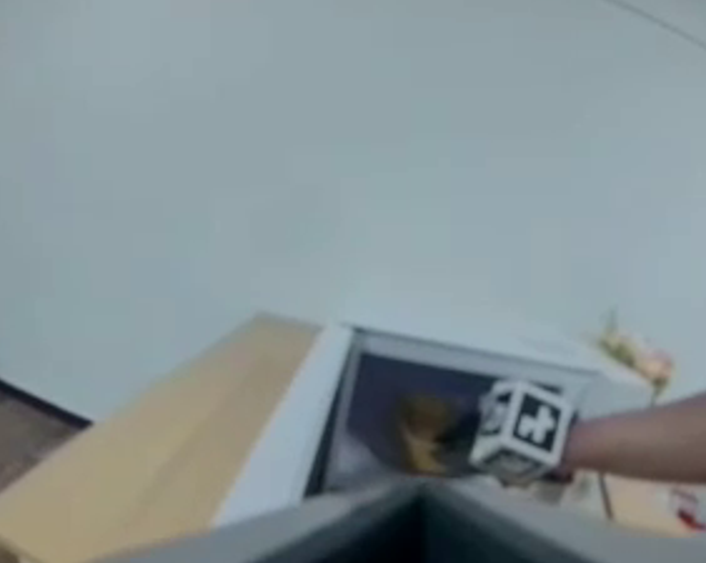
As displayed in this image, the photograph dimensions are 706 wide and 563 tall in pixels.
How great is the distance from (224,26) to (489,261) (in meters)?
1.190

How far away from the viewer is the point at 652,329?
1.099 meters

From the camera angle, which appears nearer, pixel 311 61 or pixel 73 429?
pixel 311 61

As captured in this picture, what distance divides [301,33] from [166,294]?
980mm

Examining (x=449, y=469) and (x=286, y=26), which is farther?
(x=286, y=26)

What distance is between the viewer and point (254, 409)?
26.64 inches

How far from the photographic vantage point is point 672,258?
1.059 meters

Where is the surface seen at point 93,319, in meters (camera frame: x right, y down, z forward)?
(-0.998, 0.135, 1.340)

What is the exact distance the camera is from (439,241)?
3.772 feet

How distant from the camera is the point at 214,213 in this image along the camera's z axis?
4.034ft

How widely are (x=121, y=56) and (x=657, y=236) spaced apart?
2.030 metres

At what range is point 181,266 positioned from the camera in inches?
50.03

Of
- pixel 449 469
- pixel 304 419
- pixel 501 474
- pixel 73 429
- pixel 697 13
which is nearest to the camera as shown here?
pixel 304 419

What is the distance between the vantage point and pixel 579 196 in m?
1.074

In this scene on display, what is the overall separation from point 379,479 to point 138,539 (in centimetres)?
30.4

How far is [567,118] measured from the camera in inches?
41.18

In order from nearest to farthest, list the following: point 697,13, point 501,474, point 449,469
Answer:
point 501,474
point 449,469
point 697,13

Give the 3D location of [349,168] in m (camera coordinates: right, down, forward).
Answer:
(-0.016, -0.350, 1.155)

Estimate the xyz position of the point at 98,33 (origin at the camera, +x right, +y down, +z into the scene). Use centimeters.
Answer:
(-100.1, -94.4, 120.6)

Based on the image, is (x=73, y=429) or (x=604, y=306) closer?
(x=604, y=306)

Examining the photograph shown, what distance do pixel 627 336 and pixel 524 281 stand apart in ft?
2.047

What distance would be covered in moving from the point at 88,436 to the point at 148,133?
1088 millimetres

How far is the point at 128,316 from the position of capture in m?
1.324
